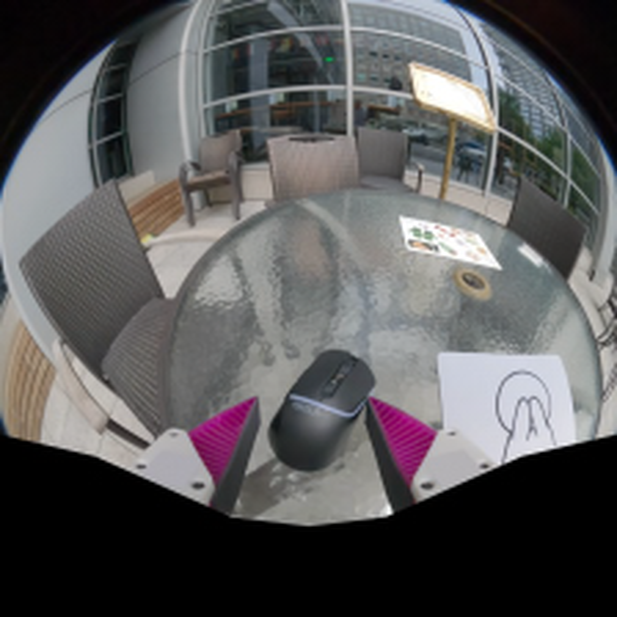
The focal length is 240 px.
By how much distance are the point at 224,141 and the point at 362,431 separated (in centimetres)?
295.0

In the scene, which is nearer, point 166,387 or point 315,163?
point 166,387

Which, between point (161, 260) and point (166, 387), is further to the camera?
point (161, 260)

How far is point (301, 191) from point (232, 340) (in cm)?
109.9

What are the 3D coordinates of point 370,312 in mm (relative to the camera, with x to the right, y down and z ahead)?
(76, 6, 291)

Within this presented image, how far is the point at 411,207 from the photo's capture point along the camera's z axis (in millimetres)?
547

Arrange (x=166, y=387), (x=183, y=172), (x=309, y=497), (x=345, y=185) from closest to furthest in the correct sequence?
(x=309, y=497)
(x=166, y=387)
(x=345, y=185)
(x=183, y=172)

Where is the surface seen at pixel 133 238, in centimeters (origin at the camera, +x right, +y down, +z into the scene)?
(-65.1, -25.7, 68.7)

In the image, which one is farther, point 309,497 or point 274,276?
point 274,276

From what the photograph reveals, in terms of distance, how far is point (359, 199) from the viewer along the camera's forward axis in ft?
1.870

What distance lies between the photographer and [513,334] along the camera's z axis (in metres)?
0.248

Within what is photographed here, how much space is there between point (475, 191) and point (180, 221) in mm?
3654

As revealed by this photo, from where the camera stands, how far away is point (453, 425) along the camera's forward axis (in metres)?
0.177

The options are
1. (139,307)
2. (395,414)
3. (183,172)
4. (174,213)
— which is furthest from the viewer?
(174,213)

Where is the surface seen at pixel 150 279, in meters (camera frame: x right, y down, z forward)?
(-0.634, -0.112, 0.804)

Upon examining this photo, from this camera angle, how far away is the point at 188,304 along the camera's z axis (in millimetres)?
313

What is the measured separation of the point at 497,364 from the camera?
21.7cm

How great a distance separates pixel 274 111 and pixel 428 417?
3.133m

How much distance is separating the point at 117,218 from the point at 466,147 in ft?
10.880

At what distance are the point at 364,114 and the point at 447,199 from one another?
1398 mm

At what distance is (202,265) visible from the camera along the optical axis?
38.1 centimetres

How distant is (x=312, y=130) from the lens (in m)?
2.231

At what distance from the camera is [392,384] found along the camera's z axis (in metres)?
0.220
